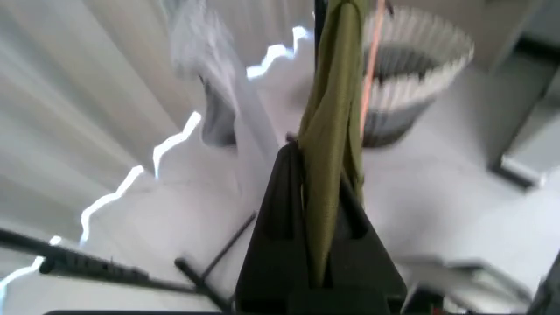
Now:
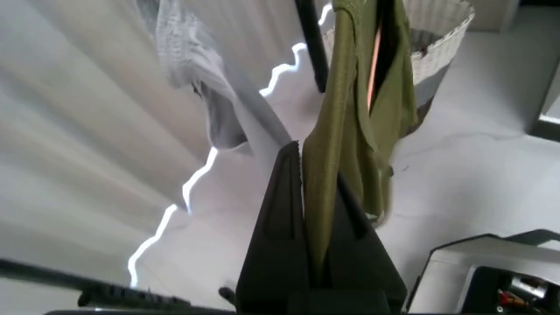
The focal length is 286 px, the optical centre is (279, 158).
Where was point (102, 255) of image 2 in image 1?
[57, 205]
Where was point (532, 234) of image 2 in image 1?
[470, 264]
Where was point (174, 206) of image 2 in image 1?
[141, 168]
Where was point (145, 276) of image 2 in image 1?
[99, 233]
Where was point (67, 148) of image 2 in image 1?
[38, 88]
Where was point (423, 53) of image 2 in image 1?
[419, 77]
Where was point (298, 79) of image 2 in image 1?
[293, 67]
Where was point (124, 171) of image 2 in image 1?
[96, 123]
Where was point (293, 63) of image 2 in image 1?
[290, 46]
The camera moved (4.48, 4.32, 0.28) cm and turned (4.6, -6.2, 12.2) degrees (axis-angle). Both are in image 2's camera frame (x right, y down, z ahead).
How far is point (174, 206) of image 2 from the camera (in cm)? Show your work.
Match in image 1: (141, 168)
Lens distortion: small
Corrected for the turn = (141, 168) rotated by (-4.6, 6.2, -12.2) degrees = (183, 215)
Parallax in x = 183 - 174 = 9 px, too small to triangulate
Depth ~ 142.8 cm
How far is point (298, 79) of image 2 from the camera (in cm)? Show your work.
Match in image 1: (293, 67)
Lens distortion: small
Corrected for the turn = (293, 67) rotated by (-4.6, 6.2, -12.2) degrees = (306, 87)
Parallax in x = 306 - 298 = 8 px, too small to triangulate
Depth ~ 166.6 cm
